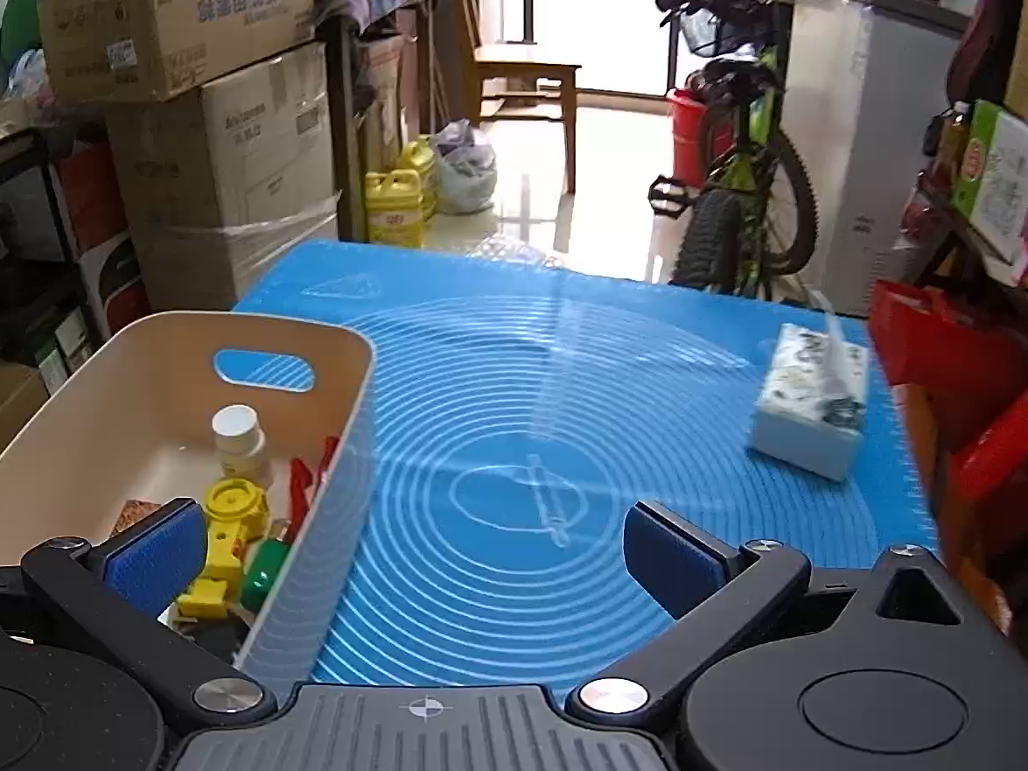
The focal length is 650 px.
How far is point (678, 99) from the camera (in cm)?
198.8
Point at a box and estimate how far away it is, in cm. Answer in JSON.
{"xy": [139, 19], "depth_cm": 76.7}
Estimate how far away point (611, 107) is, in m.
2.89
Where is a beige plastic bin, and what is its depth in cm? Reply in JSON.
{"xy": [124, 430], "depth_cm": 43.6}
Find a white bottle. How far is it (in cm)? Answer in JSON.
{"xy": [241, 445], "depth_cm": 42.6}
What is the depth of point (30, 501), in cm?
34.3
